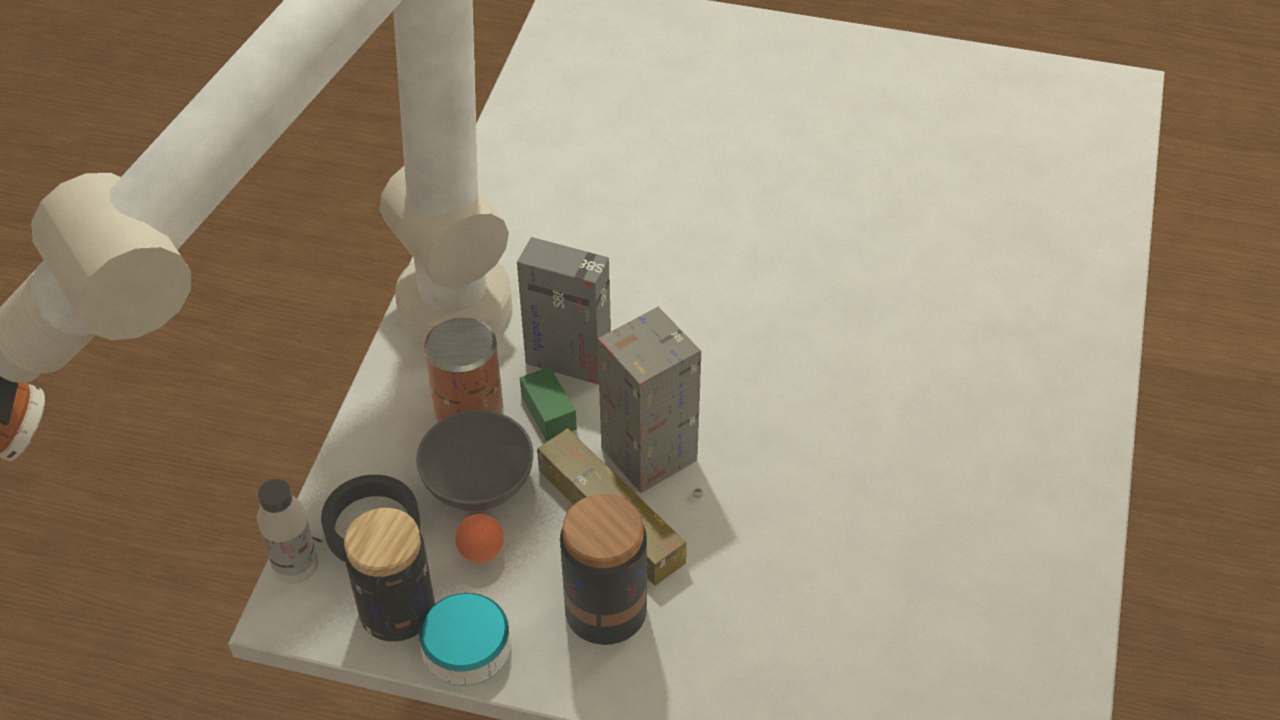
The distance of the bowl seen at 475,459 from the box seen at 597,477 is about 0.14 m.
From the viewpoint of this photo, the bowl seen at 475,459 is 1.73 m away.
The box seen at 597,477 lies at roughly 1.67 m from the camera.
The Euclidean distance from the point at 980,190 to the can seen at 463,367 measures 0.70 m.
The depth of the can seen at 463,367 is 1.67 m.
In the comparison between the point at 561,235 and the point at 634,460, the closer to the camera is the point at 634,460.
